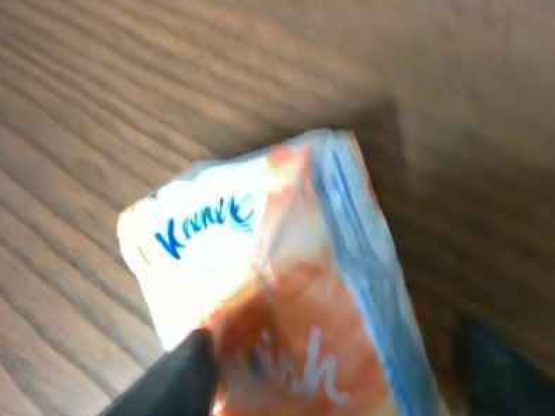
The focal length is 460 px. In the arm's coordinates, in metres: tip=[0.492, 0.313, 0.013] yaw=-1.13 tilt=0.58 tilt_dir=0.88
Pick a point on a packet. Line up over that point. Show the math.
Packet: pixel (258, 266)
Where the gripper would land: (321, 361)
Offset right in the picture ≈ -0.007 m
Offset up in the picture ≈ 0.020 m
Picture right, in the arm's axes = (cos(yaw), sin(yaw)) = (cos(-1.13), sin(-1.13)) = (0.427, -0.904)
Picture up, in the arm's axes = (-sin(yaw), cos(yaw)) = (0.904, 0.427)
Move = offset right × picture right + offset up × picture up = -0.007 × (0.427, -0.904) + 0.020 × (0.904, 0.427) = (0.015, 0.015) m
Goal = tip + move = (0.492, 0.313) + (0.015, 0.015) = (0.507, 0.328) m
Distance to move = √(0.015² + 0.015²) = 0.021 m
Already lined up (within 0.02 m)? 0.021 ≥ 0.02, so no
